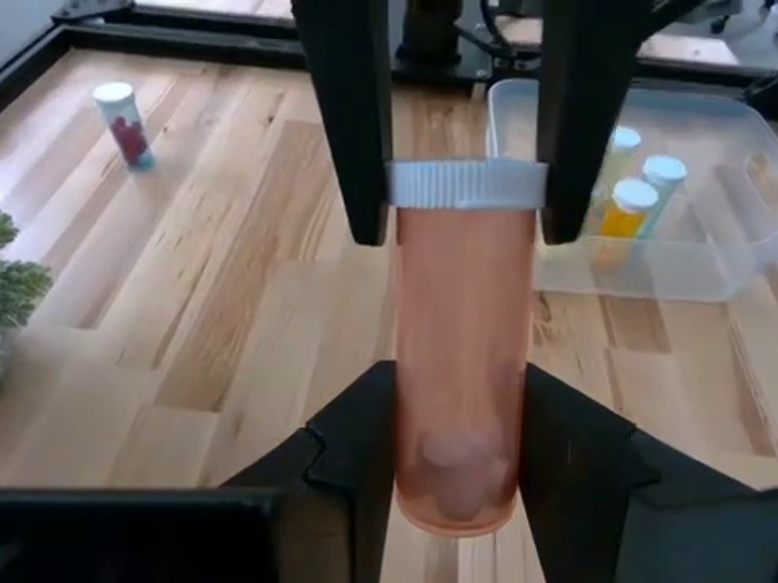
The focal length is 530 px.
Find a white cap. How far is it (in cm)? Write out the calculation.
Position in the image: (632, 195)
Endpoints: (613, 189), (655, 203)
Size in pixels = √((655 − 613)² + (203 − 189)²) = 44 px
Real size ≈ 2.6 cm
Distance from the camera = focal length × real size / size in pixels = 530 × 2.6 / 44 = 31.3 cm
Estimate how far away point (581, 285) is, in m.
0.356
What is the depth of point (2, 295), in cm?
23.5
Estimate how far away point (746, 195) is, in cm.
37.6
